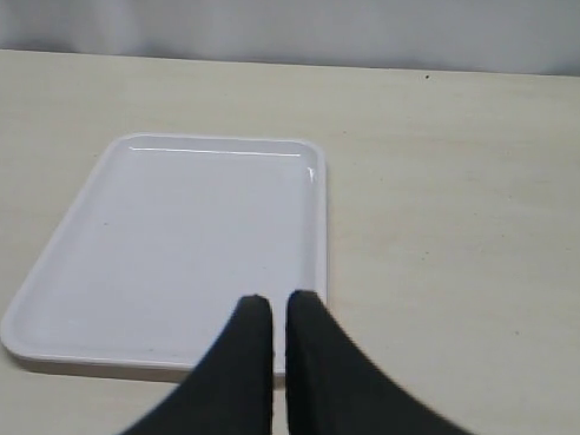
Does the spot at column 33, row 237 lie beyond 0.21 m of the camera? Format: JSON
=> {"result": true}
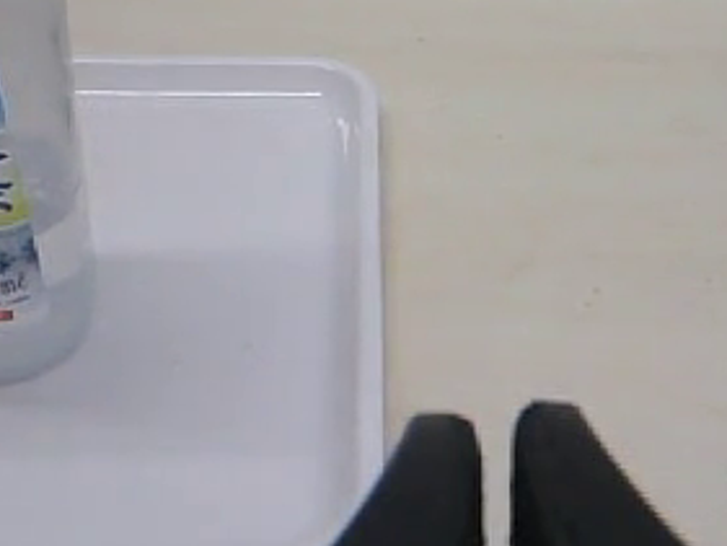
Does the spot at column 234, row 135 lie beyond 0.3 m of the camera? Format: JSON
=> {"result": true}
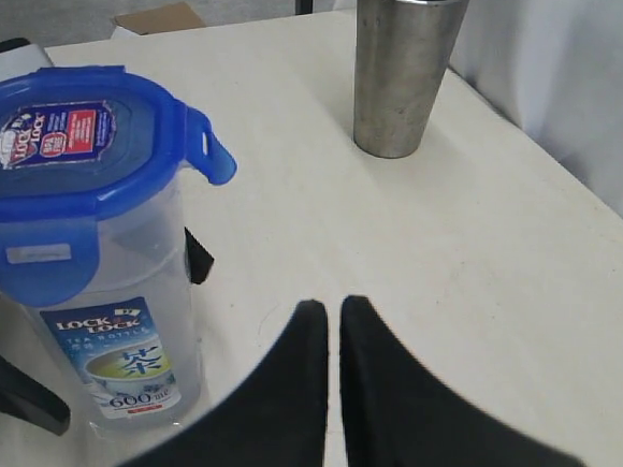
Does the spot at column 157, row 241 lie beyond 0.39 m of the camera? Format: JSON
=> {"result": false}
